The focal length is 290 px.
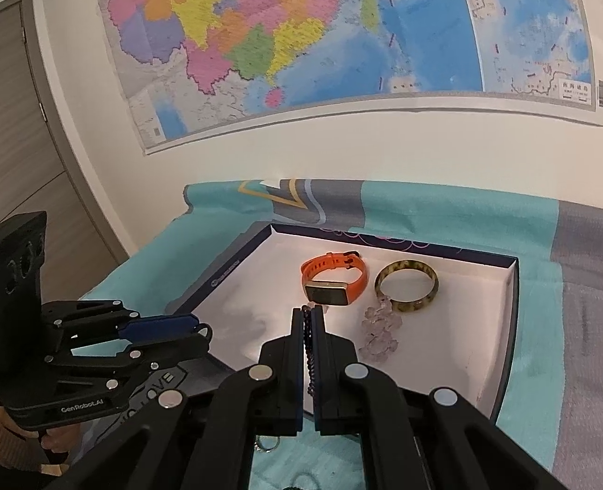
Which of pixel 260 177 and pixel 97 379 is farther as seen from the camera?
pixel 260 177

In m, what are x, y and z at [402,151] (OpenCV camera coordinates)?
(0.123, -0.114, 0.322)

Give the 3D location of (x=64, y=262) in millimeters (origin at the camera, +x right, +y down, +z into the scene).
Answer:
(-1158, 86, 1047)

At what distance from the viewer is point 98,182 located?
1.140 meters

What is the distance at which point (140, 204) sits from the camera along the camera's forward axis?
3.094 feet

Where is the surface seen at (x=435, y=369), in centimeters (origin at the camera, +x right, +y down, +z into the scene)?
(10.2, 9.4, 18.7)

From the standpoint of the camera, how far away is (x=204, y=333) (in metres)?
0.188

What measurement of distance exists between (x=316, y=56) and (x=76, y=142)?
4.419ft

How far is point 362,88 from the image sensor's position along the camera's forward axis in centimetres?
29.9

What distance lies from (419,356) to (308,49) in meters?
0.357

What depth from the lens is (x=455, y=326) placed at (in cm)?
20.9

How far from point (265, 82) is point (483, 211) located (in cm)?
33.6

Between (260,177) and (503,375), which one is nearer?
(503,375)

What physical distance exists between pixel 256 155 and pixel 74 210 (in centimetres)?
120.0

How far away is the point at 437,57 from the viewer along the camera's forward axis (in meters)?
0.227

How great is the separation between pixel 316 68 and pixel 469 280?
0.990 ft

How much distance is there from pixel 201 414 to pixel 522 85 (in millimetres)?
347

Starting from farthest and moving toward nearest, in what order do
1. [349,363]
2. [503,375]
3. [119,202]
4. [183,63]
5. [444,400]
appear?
[119,202] → [183,63] → [503,375] → [349,363] → [444,400]

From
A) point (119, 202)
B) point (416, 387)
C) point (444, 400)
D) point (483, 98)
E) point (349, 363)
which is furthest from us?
point (119, 202)

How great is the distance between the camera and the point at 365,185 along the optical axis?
1.201 feet

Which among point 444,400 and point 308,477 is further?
point 308,477

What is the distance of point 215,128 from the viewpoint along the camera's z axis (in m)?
0.480

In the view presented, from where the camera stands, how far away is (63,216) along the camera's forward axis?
1.027 metres
